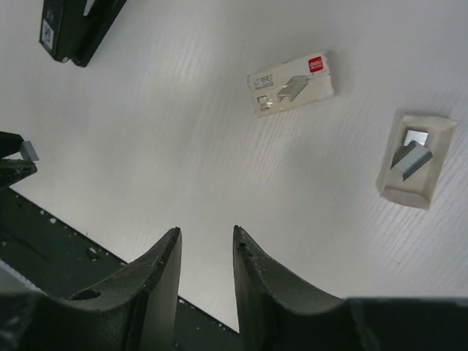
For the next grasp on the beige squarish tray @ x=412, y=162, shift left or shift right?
Right, judging by the image.
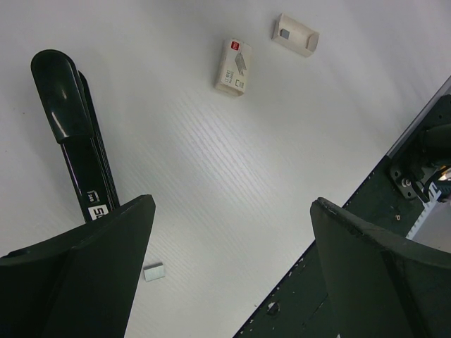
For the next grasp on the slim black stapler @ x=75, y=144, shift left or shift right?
Left, judging by the image.
